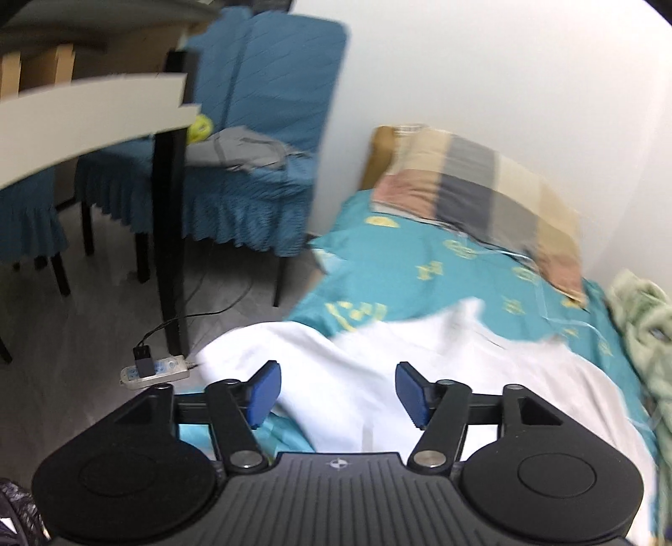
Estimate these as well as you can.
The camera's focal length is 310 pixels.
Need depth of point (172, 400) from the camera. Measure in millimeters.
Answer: 81 mm.
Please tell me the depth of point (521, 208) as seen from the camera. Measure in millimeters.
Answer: Approximately 797 mm.
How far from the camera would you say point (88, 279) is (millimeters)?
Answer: Somewhere near 827 mm.
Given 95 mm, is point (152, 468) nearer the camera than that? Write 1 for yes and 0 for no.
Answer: 1
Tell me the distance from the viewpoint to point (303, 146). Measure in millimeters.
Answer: That's 1033 mm.
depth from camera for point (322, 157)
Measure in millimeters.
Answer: Close to 1108 mm.
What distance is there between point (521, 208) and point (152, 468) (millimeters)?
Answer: Somewhere around 989 mm.
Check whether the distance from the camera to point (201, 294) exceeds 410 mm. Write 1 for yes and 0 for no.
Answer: 1
